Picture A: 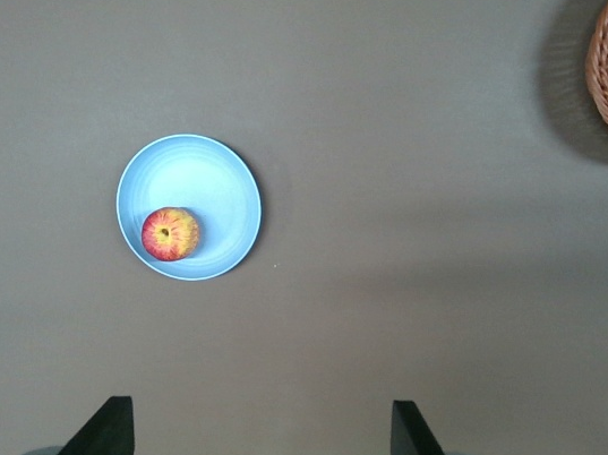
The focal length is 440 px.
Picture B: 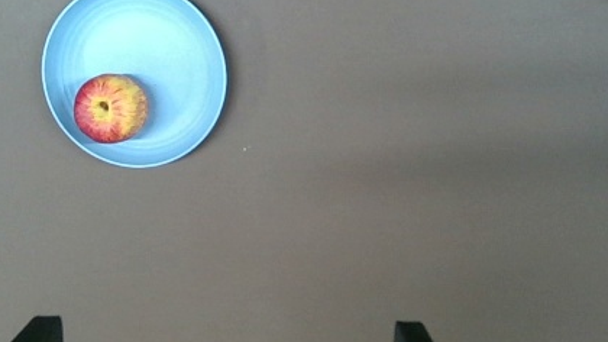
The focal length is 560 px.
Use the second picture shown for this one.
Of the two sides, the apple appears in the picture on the left.
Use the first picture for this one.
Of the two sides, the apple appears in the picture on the left.
